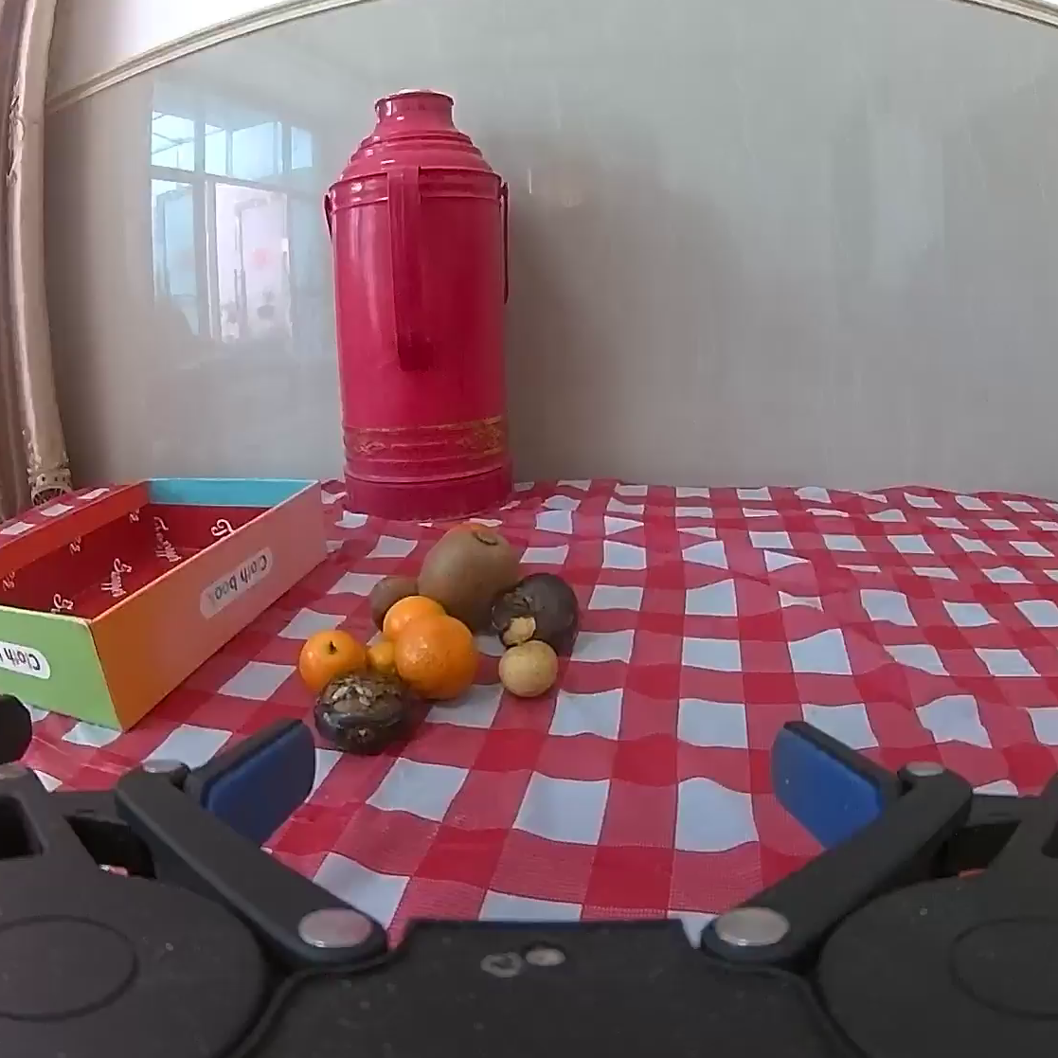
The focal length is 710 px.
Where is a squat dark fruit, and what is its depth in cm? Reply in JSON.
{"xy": [364, 710], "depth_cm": 26.8}
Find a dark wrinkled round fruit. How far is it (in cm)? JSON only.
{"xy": [534, 611], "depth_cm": 34.6}
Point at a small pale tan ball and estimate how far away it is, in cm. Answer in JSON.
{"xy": [527, 668], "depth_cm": 30.5}
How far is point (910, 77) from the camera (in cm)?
48.9
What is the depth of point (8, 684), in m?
0.282
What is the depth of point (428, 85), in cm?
57.3
